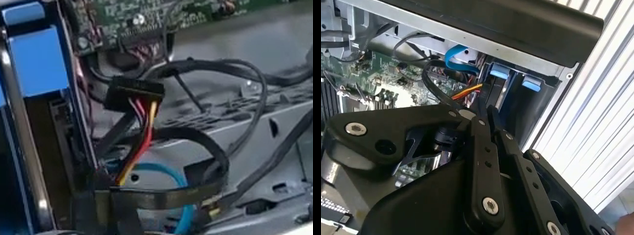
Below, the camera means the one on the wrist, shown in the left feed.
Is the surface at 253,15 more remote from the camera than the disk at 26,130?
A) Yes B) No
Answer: A
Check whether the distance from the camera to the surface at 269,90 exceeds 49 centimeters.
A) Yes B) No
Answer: B
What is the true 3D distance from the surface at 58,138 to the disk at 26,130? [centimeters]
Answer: 1.5 centimeters
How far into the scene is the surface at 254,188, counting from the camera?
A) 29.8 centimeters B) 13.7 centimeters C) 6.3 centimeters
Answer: A
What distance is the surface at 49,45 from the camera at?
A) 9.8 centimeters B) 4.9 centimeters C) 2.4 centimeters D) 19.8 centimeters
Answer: D
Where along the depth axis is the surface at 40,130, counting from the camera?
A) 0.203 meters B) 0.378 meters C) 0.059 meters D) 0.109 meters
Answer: A
